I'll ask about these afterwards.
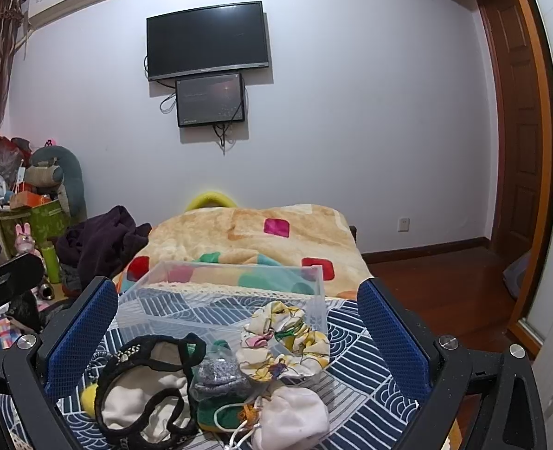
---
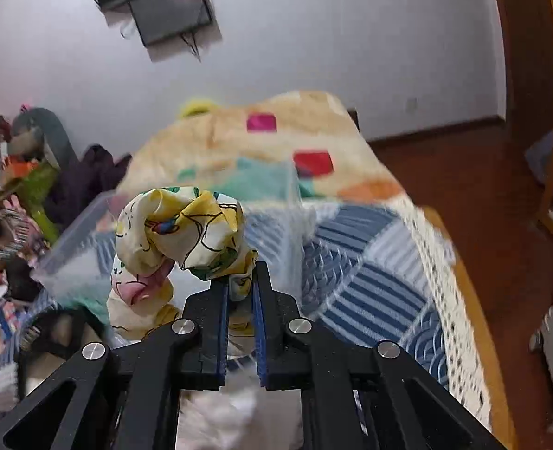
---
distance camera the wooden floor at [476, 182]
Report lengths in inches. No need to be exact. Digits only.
49
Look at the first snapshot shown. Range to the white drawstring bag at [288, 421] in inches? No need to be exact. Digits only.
7
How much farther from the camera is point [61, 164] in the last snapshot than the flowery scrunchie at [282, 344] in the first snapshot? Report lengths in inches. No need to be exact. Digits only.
44
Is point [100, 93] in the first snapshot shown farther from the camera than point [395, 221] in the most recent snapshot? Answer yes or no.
Yes
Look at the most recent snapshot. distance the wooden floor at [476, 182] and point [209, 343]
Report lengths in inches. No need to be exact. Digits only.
63
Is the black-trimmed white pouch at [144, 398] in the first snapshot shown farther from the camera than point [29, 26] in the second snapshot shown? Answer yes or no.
No
